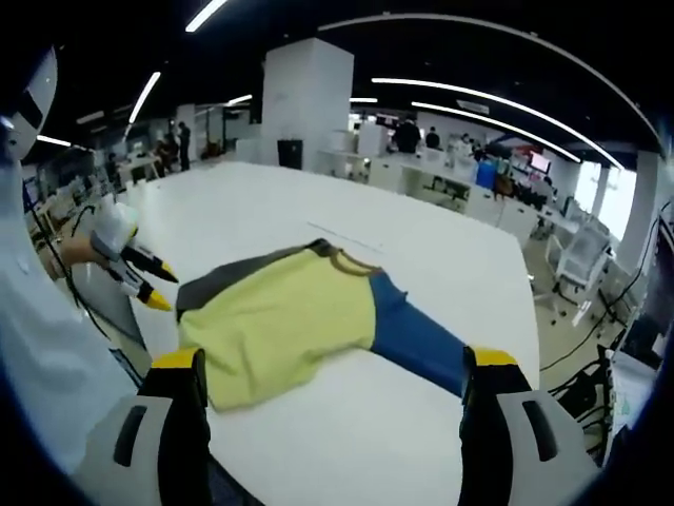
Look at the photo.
Question: Which is nearer to the camera, would you say: the worktop @ (x=348, y=234) or the blue sleeve @ (x=416, y=339)?
A: the worktop B: the blue sleeve
Answer: B

Question: What's the distance to point (x=255, y=385) from the camera position?
A: 25.1 cm B: 11.7 cm C: 53.6 cm D: 114.4 cm
Answer: A

Question: Relative to the camera, is the garment @ (x=279, y=322) farther off than point (x=315, y=190)?
A: Yes B: No
Answer: B

Question: If you measured from the camera, how much farther would point (x=488, y=172) be than point (x=311, y=421)?
A: 158.7 cm B: 260.1 cm
Answer: A

Question: How far from the camera would you say point (x=433, y=84) is?
A: 165.5 cm B: 347.1 cm
Answer: B

Question: Which is farther away in this picture, point (x=314, y=335) or point (x=302, y=441)?
A: point (x=302, y=441) B: point (x=314, y=335)
Answer: B

Question: What is the distance between the worktop @ (x=348, y=234) and the blue sleeve @ (x=416, y=339), measured point to point?
A: 73.4 cm B: 40.0 cm
Answer: B

